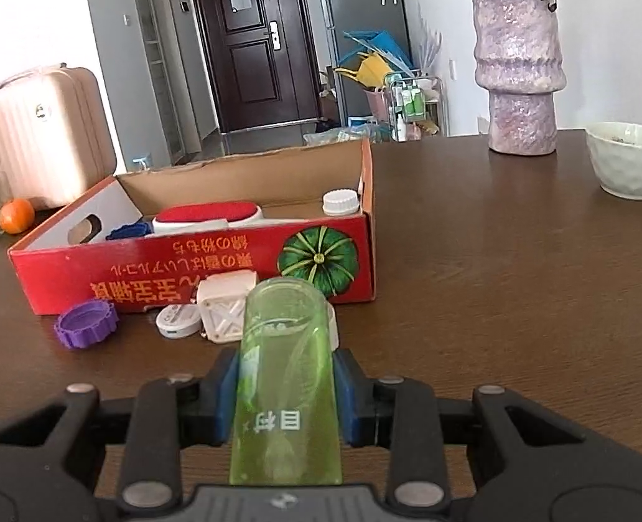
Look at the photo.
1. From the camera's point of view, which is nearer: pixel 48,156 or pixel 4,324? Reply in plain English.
The closer one is pixel 4,324.
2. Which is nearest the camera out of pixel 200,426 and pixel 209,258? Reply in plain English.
The nearer one is pixel 200,426.
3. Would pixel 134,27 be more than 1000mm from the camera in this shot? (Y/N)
Y
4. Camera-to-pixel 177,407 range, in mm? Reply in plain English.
I'd say 90mm.
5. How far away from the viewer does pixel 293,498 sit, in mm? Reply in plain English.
About 56mm.
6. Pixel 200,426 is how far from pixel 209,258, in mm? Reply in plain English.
Estimated: 258mm.
